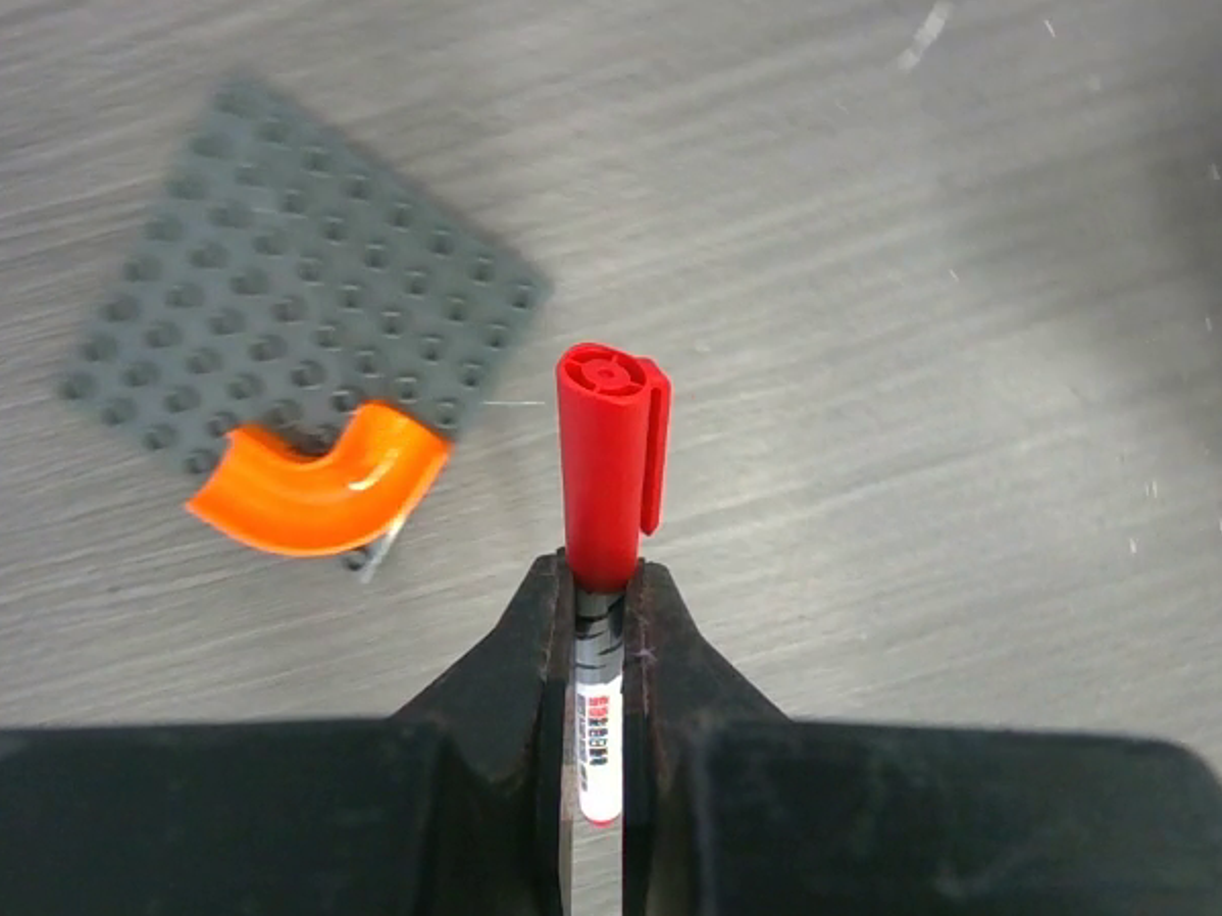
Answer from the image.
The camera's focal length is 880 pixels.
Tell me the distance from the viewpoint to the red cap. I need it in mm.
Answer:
111 millimeters
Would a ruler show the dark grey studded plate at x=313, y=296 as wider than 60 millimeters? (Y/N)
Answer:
Y
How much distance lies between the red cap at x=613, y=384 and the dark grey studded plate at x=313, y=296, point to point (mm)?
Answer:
220 millimeters
